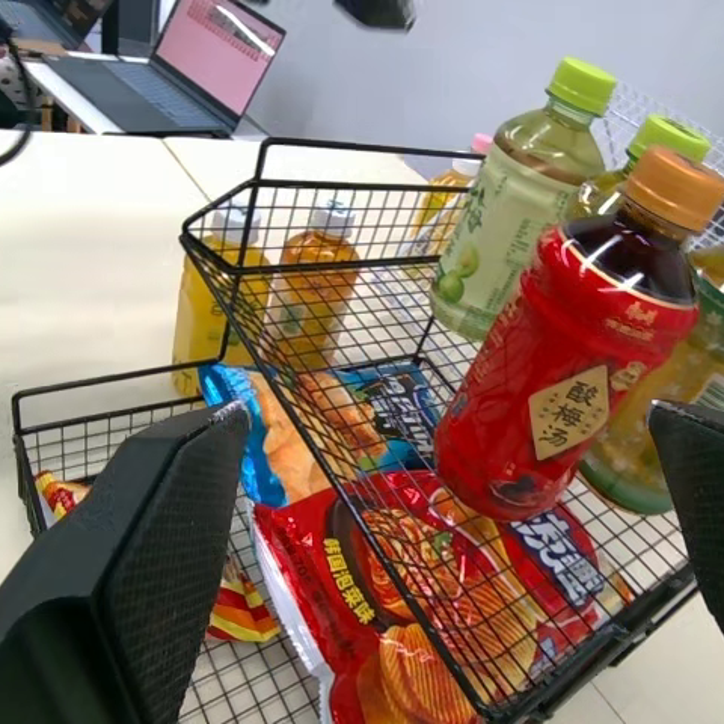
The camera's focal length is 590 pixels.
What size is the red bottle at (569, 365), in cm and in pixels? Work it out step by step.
Actual size ≈ 15.9 cm
Endpoints: (488, 515), (684, 158)
Size in pixels = √((684 − 488)² + (515 − 158)²) = 407 px
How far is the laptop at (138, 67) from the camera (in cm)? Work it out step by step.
Actual size ≈ 40.9 cm
Endpoints: (52, 67), (267, 67)
Size in pixels = 267 − 52 = 215 px
Distance = focal length × actual size ÷ size in pixels = 590 × 40.9 ÷ 215 = 112.2 cm
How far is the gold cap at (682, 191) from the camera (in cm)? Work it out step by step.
Actual size ≈ 2.9 cm
Endpoints: (635, 168), (716, 208)
Size in pixels = √((716 − 635)² + (208 − 168)²) = 90 px
Distance = focal length × actual size ÷ size in pixels = 590 × 2.9 ÷ 90 = 19.0 cm
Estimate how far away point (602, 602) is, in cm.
38.3
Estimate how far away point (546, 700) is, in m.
0.24
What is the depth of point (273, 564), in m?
0.31
